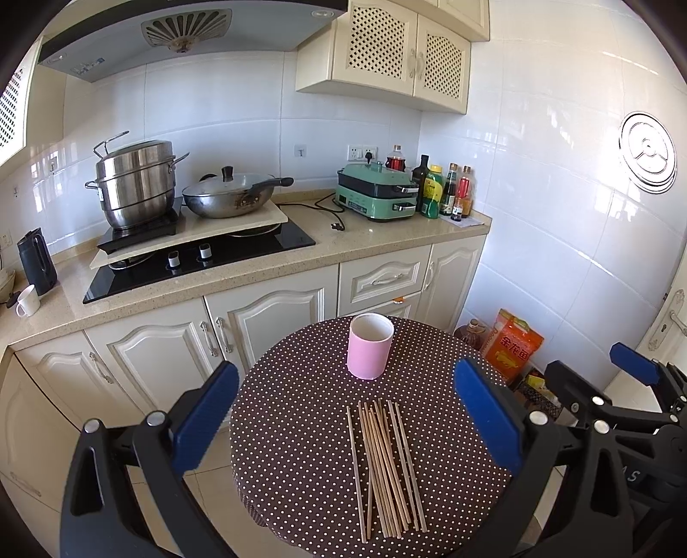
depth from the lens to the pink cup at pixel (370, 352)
45.6 centimeters
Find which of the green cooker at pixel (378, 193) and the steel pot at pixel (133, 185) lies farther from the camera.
the green cooker
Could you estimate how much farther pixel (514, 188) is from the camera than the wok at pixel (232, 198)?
27.0 centimeters
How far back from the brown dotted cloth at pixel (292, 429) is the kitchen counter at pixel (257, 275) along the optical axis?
26.1 centimeters
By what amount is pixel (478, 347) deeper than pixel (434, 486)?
91.8 centimeters
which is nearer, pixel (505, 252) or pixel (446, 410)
pixel (446, 410)
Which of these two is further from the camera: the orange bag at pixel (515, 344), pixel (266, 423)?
the orange bag at pixel (515, 344)
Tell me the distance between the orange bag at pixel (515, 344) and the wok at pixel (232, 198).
130.0 centimeters
